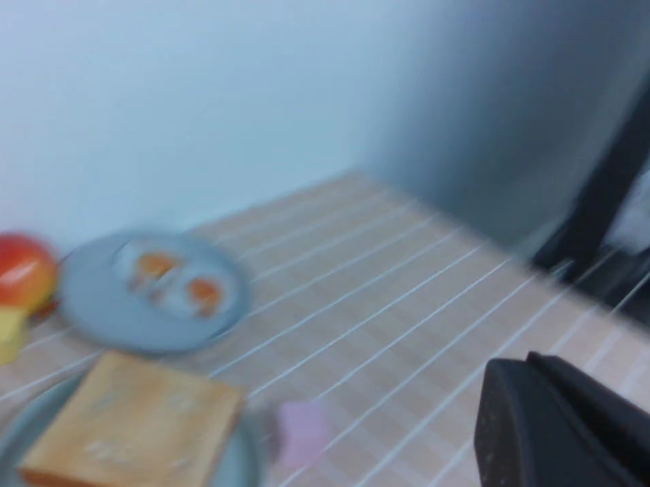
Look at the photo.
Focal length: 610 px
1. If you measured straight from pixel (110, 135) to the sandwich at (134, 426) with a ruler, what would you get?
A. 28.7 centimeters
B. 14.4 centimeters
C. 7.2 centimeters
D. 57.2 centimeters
A.
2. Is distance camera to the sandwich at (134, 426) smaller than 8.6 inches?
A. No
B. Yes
A.
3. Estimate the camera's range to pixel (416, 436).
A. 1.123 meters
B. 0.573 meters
B.
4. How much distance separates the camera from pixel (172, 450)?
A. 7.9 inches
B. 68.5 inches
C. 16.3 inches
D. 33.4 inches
C.
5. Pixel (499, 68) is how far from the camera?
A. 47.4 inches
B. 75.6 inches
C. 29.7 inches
A.
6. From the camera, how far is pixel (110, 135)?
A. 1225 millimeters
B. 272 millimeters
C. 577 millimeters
C.
